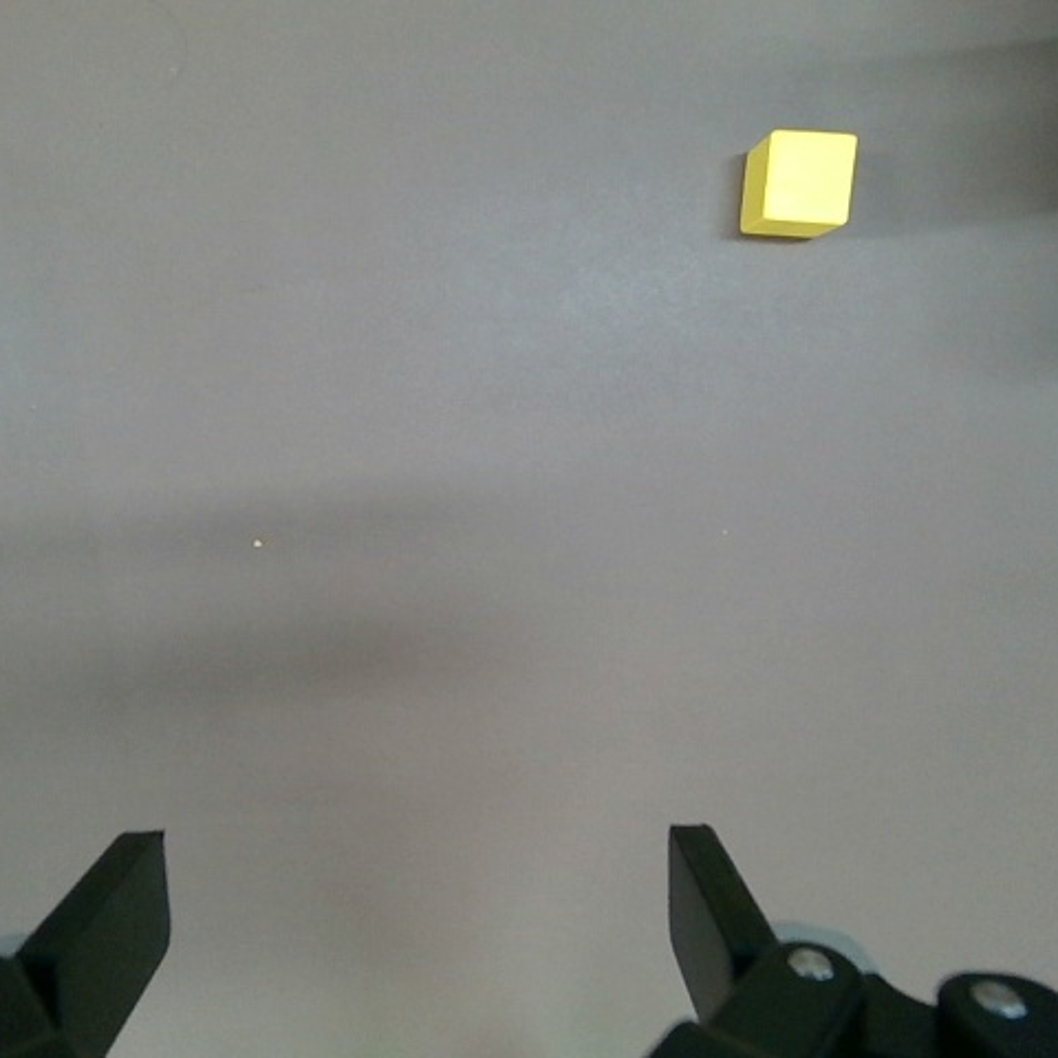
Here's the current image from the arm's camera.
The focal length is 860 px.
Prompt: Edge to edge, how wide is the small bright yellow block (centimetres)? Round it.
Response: Approximately 6 centimeters.

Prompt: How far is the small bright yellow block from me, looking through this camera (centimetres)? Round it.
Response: 49 centimeters or so.

